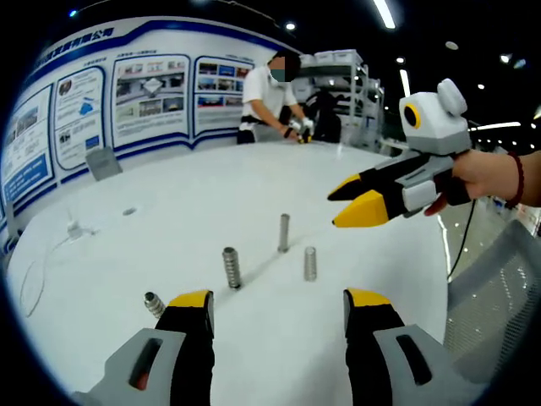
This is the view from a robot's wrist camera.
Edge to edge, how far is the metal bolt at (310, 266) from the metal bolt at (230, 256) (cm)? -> 8 cm
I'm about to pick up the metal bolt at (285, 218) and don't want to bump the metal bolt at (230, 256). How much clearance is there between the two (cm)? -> 8 cm
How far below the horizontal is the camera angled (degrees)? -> 26°
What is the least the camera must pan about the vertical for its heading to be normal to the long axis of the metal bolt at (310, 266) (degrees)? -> 83°
